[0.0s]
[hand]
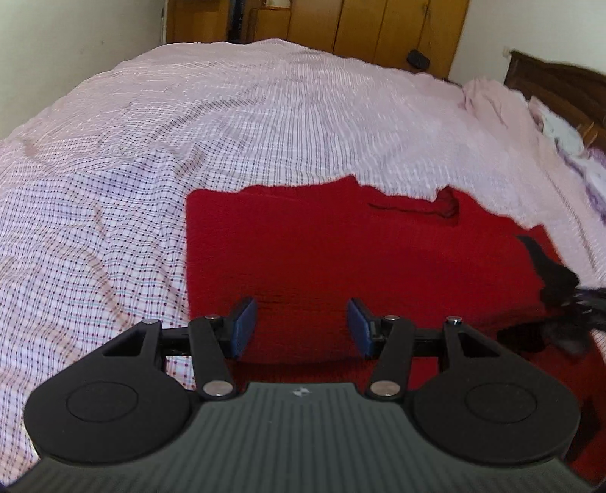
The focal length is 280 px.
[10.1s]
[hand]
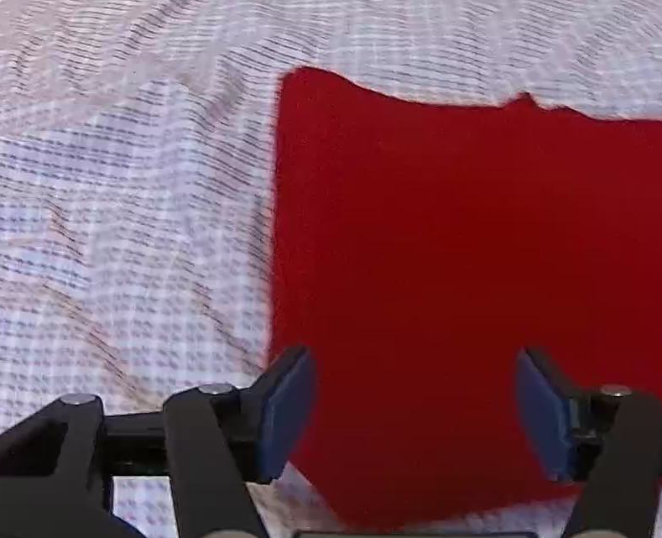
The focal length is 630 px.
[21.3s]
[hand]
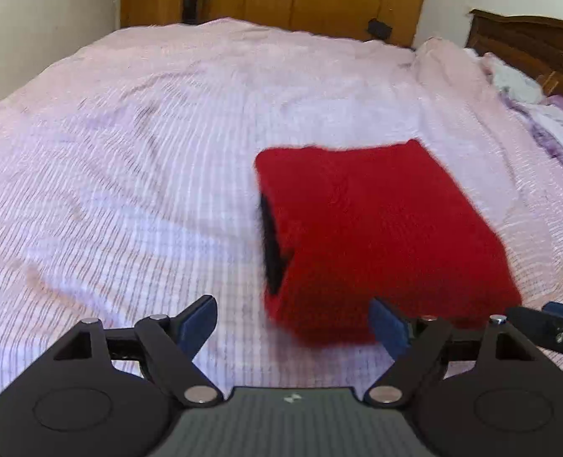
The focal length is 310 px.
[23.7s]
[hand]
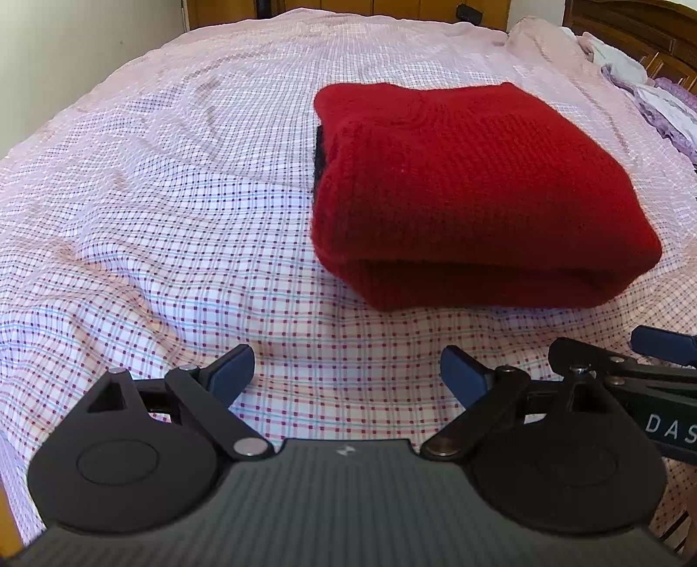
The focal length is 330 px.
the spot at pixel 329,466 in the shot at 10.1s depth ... 22.9 centimetres
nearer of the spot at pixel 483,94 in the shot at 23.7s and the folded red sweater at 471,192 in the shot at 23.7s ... The folded red sweater at 471,192 in the shot at 23.7s
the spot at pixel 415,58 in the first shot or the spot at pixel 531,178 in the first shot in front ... The spot at pixel 531,178 in the first shot
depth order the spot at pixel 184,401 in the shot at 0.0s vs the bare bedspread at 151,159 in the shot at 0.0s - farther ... The bare bedspread at 151,159 in the shot at 0.0s
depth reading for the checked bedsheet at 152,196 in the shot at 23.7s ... 27.7 centimetres
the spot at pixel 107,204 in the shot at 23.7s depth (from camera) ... 25.9 centimetres
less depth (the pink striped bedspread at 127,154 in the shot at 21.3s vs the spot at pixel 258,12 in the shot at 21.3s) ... The pink striped bedspread at 127,154 in the shot at 21.3s
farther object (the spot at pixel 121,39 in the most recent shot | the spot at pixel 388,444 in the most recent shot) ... The spot at pixel 121,39 in the most recent shot
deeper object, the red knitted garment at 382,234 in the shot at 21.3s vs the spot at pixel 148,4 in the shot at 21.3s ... The spot at pixel 148,4 in the shot at 21.3s
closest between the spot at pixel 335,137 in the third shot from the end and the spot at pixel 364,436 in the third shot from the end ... The spot at pixel 364,436 in the third shot from the end
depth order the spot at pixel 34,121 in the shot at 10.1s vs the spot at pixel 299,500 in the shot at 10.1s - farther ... The spot at pixel 34,121 in the shot at 10.1s
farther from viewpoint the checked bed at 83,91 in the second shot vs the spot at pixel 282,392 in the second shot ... The checked bed at 83,91 in the second shot
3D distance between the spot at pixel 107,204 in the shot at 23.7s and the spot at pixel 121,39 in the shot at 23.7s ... 282.1 centimetres
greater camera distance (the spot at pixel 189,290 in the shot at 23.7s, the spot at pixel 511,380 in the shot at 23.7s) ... The spot at pixel 189,290 in the shot at 23.7s
